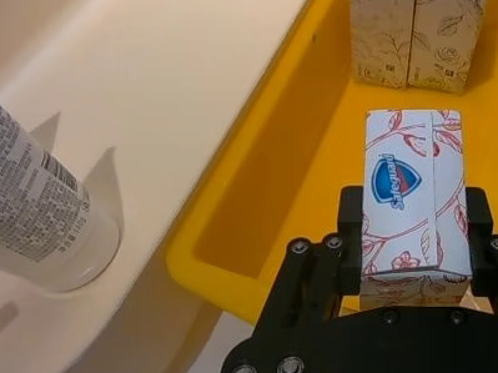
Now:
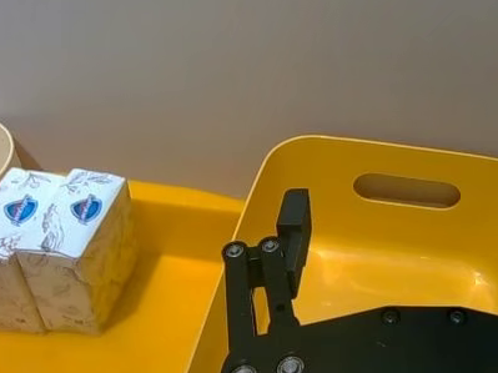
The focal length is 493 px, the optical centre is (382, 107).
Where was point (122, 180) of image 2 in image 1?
out of view
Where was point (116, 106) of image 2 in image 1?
out of view
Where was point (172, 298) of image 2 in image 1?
out of view
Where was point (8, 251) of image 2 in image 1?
out of view
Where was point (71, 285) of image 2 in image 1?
[465, 14]
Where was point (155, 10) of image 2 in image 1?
out of view
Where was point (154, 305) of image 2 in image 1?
out of view
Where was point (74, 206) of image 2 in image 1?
out of view
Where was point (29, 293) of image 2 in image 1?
[412, 29]
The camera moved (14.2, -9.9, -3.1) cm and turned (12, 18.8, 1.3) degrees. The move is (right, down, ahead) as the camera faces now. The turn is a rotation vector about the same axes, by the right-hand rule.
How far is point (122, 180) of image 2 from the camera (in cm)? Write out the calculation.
Match in image 1: out of view, so can't triangulate
Depth ≈ 31.4 cm
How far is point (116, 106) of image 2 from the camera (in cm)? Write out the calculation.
Match in image 1: out of view, so can't triangulate
Depth ≈ 35.2 cm
